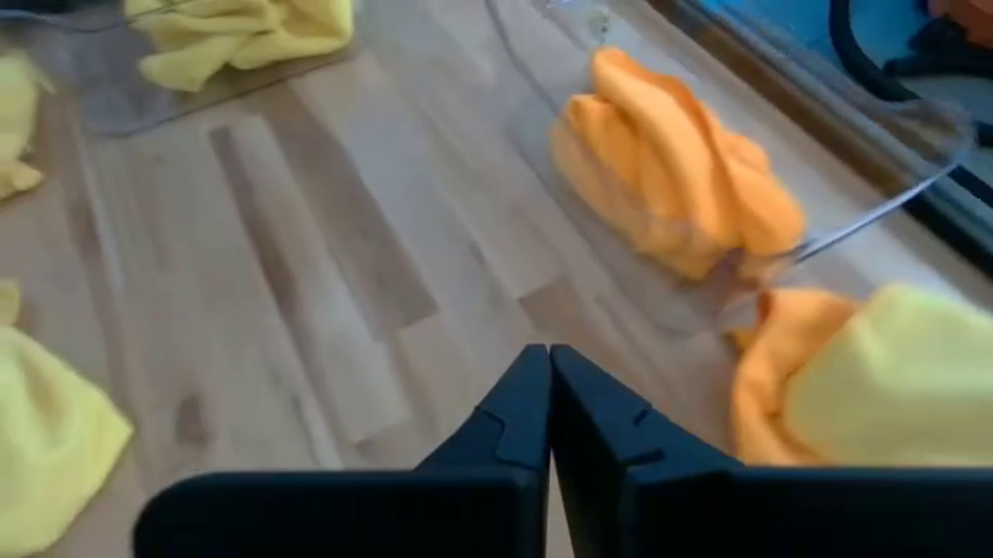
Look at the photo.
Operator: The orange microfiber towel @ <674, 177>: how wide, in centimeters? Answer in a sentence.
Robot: The orange microfiber towel @ <674, 177> measures 9.6 centimeters across.
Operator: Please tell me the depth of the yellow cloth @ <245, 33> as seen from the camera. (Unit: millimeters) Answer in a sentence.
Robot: The camera is separated from the yellow cloth @ <245, 33> by 399 millimeters.
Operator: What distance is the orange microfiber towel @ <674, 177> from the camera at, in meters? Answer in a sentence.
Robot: Measured from the camera, the orange microfiber towel @ <674, 177> is 0.306 meters away.
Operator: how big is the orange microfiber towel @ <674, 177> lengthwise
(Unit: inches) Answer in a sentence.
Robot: The maximum extent of the orange microfiber towel @ <674, 177> is roughly 6.4 inches.
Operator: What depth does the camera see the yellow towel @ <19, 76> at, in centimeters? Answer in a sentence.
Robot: The yellow towel @ <19, 76> appears at a camera distance of 40.0 centimeters.
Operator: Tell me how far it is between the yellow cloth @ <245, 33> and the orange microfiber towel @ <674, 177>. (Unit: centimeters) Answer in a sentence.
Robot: Going straight from the yellow cloth @ <245, 33> to the orange microfiber towel @ <674, 177> covers 35.1 centimeters.
